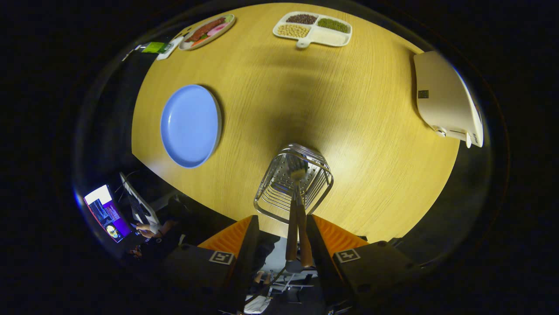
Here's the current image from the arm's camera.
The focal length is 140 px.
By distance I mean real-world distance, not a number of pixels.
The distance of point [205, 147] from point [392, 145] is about 0.38m.
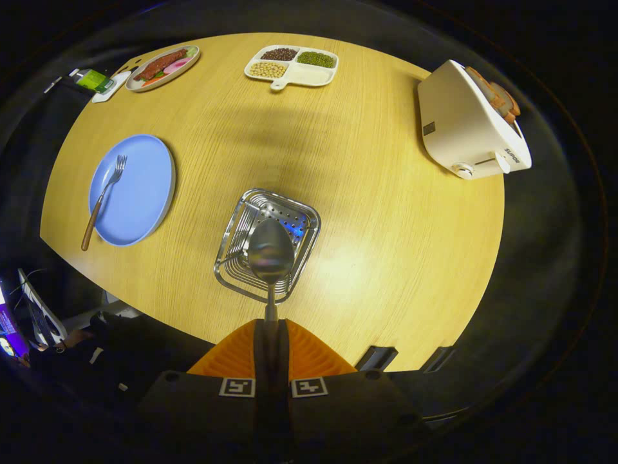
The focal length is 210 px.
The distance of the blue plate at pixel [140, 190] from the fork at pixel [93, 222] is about 0.12m.
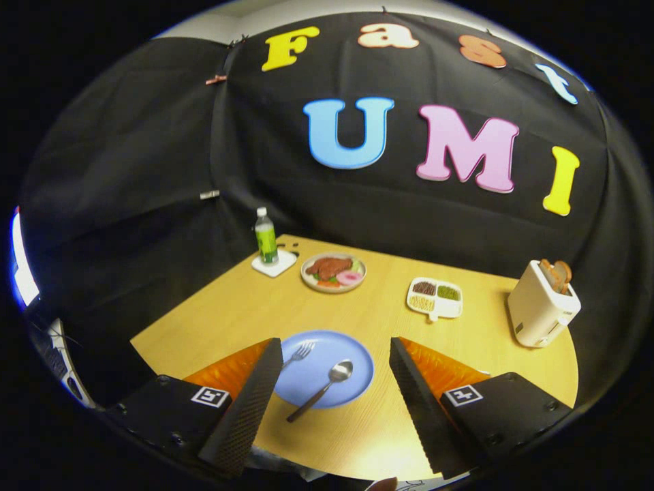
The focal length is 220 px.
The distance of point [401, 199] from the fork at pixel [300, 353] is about 0.62m.
